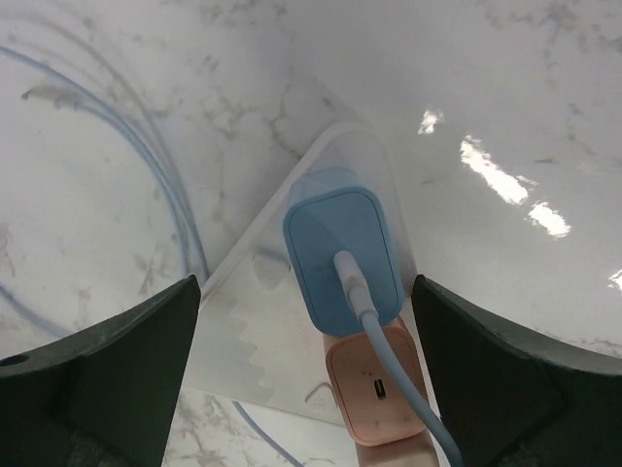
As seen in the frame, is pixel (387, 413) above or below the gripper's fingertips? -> Below.
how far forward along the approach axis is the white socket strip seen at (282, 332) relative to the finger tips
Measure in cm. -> 1.3 centimeters.
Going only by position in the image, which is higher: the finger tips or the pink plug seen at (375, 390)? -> The finger tips.
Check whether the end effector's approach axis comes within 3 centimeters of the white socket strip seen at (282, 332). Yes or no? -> No.
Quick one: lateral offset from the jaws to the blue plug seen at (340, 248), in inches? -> 0.5 inches to the right.
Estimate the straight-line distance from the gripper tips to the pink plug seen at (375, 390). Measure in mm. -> 46 millimeters.
